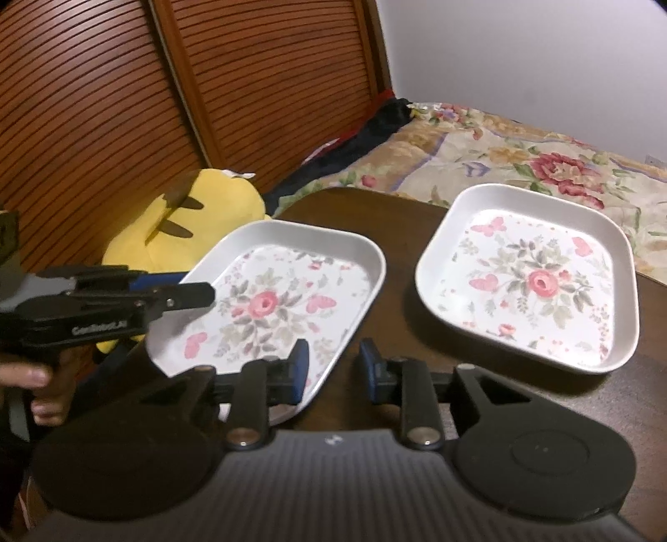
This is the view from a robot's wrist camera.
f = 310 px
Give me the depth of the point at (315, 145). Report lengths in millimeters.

912

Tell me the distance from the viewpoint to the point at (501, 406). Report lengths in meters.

0.061

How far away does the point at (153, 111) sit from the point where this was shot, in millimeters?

522

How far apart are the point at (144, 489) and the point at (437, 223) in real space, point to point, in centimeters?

24.5

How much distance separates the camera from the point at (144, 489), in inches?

1.4

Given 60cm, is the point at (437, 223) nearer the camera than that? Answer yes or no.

Yes

